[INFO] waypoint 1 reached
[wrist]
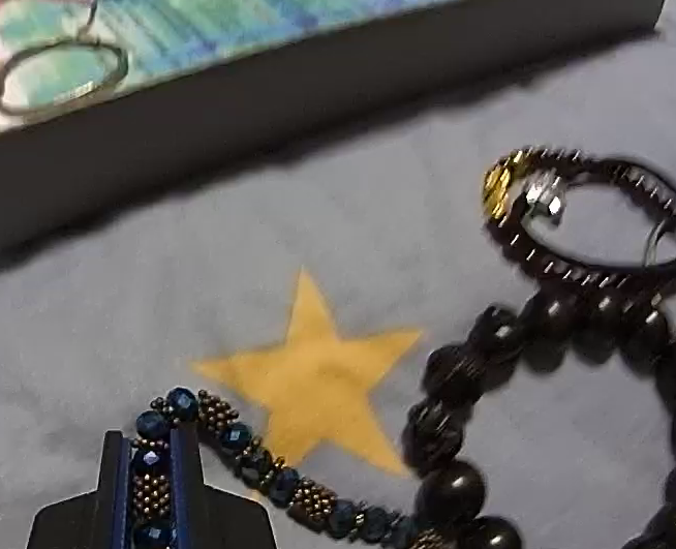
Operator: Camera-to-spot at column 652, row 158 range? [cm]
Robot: Around 20 cm
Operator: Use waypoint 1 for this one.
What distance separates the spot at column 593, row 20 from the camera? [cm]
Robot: Around 22 cm
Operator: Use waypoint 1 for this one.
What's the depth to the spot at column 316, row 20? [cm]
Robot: Around 22 cm
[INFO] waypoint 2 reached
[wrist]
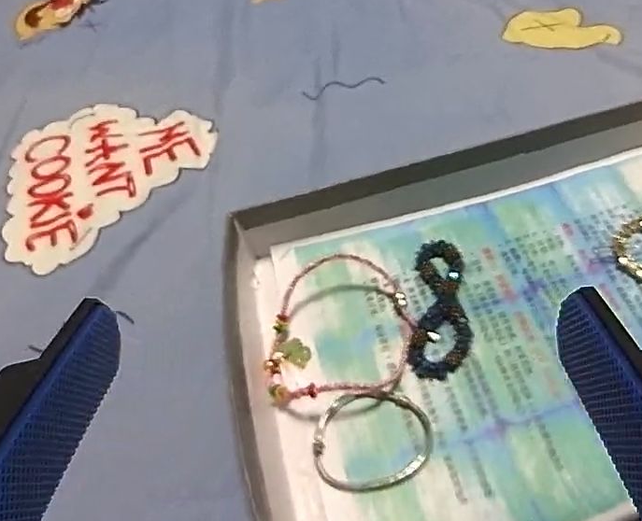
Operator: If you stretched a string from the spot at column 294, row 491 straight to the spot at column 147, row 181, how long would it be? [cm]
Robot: Around 21 cm
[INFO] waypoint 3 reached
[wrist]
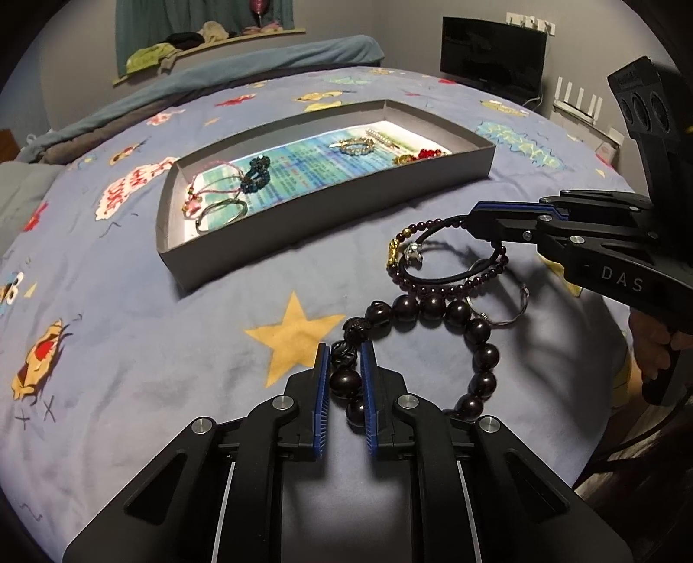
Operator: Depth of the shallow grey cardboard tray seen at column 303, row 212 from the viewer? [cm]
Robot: Around 16 cm
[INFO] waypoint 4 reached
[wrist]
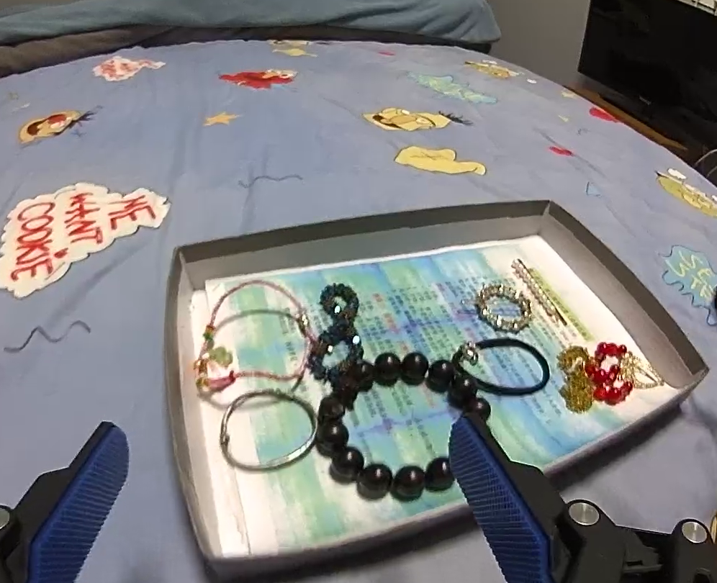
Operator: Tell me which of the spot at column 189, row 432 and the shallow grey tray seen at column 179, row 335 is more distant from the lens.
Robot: The shallow grey tray seen at column 179, row 335
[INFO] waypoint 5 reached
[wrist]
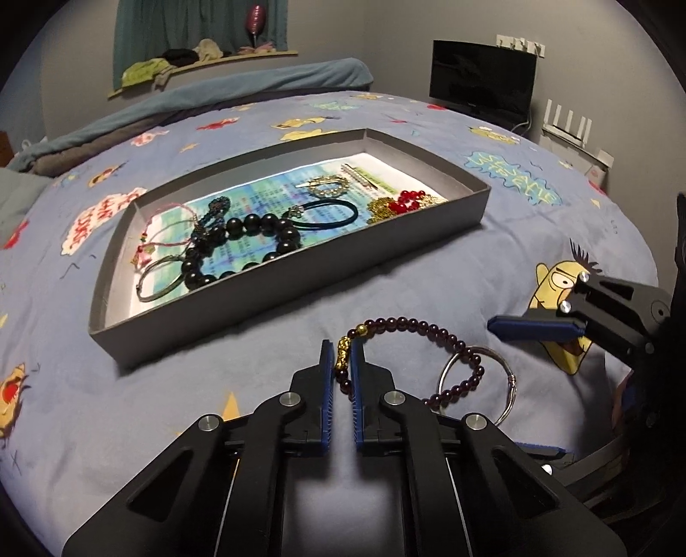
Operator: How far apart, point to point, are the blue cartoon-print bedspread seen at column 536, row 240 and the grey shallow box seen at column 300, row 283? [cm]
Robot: Around 20 cm
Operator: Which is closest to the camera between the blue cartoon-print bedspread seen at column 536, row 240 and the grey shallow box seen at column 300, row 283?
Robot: The grey shallow box
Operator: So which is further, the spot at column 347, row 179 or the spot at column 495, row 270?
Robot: The spot at column 347, row 179
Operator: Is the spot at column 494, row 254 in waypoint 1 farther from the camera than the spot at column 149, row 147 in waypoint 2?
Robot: No
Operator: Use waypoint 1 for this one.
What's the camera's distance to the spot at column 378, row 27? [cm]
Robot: Around 16 cm
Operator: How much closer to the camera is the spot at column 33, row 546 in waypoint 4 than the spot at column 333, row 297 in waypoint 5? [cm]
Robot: 9 cm
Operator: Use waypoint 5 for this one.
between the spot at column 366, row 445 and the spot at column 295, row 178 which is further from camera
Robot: The spot at column 295, row 178
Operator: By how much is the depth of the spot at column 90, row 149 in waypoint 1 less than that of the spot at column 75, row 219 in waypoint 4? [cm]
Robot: 17 cm
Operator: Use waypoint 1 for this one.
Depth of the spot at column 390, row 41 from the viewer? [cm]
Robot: Around 17 cm
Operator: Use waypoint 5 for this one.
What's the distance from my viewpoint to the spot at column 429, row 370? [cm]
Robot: Around 12 cm
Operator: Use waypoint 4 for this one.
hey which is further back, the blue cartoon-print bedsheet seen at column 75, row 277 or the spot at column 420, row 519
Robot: The blue cartoon-print bedsheet seen at column 75, row 277
